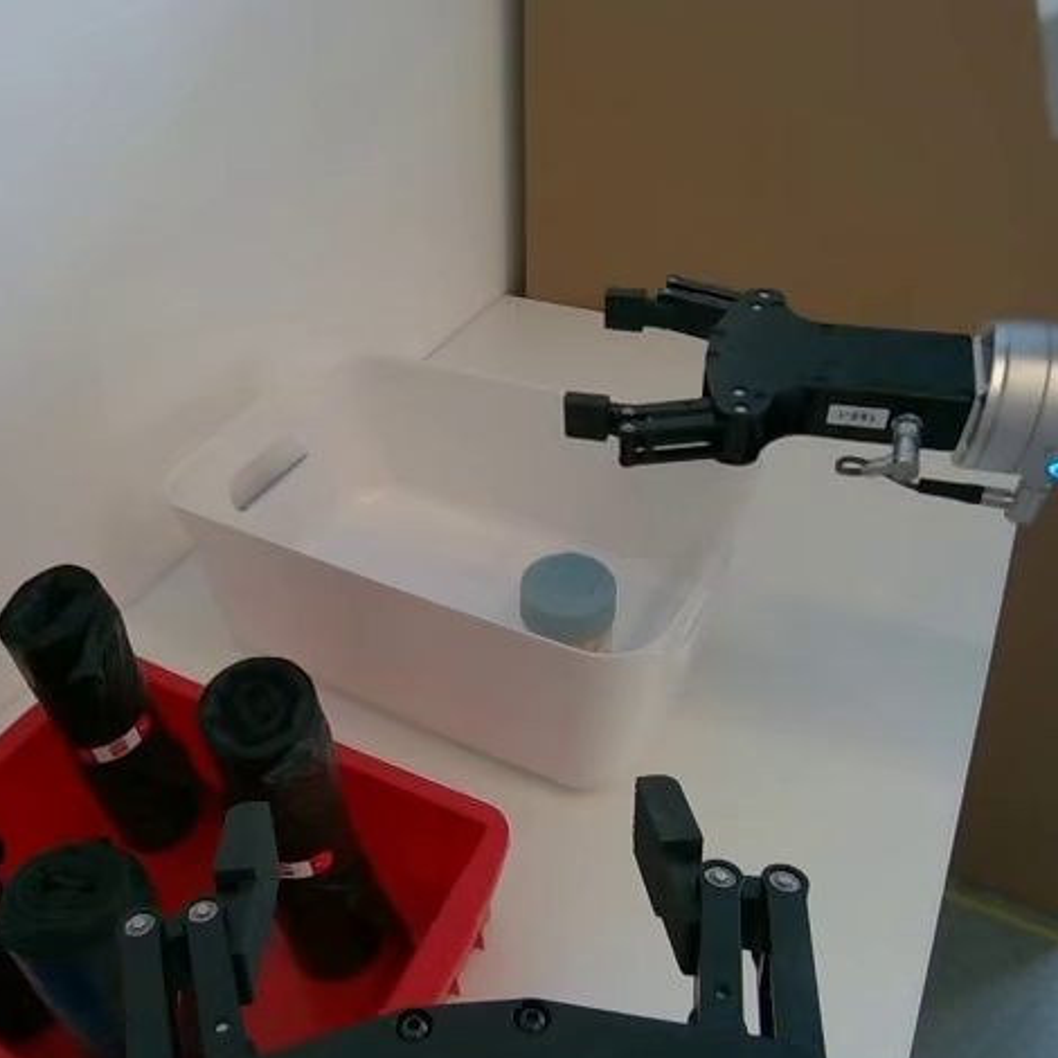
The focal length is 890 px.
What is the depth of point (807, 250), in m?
0.746
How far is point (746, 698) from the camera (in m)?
0.494
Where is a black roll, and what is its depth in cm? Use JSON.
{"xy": [61, 629], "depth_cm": 34.9}
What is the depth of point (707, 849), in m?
0.425
